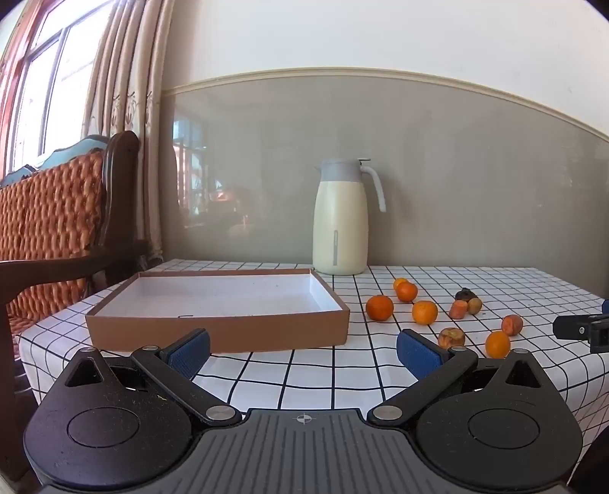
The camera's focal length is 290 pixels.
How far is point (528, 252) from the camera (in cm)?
72.7
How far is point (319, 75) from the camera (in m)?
0.70
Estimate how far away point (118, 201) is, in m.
0.68
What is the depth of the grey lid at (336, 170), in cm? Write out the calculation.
True span ≈ 9.2 cm
Opposite edges: (321, 170), (360, 170)
Span in the image = 360 - 321 = 39 px
Distance from the camera = focal length * true span / span in the image = 290 * 9.2 / 39 = 68.4 cm
